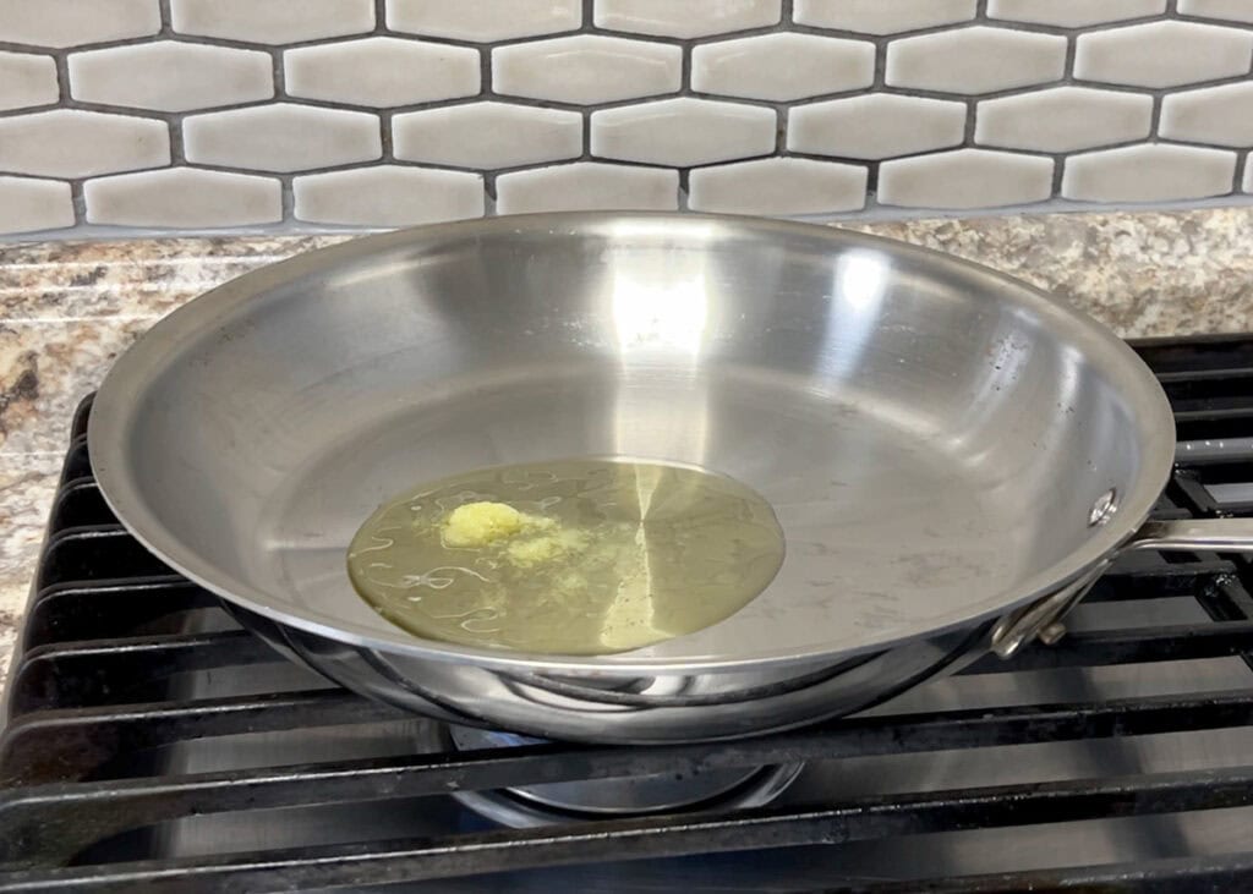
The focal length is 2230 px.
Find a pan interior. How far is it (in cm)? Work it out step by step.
Location: (641, 367)
Edges: (115, 405), (1167, 434)
Size in the image = √((1167 − 115)² + (434 − 405)²) = 1052 px
Physical size ≈ 29.5 cm
Distance = focal length × physical size ÷ size in the image = 2230 × 29.5 ÷ 1052 = 62.5 cm
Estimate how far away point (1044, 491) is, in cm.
59.1
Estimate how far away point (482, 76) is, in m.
0.667
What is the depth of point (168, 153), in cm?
66.8
